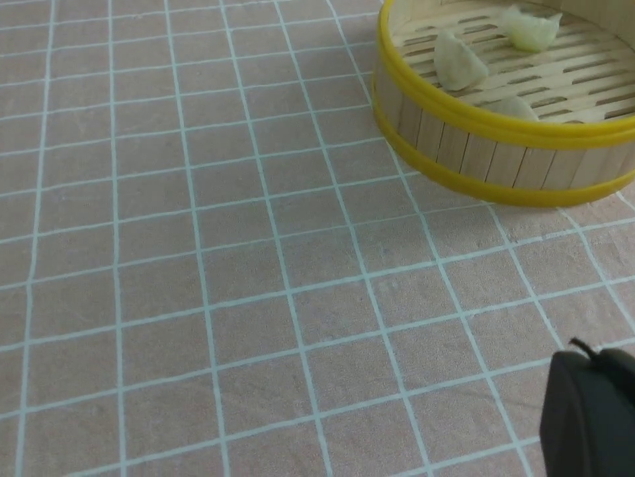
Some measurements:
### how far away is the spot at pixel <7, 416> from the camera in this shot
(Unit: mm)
312

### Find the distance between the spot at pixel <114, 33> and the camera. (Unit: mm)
524

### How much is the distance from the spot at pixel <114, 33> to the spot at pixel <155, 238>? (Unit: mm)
233

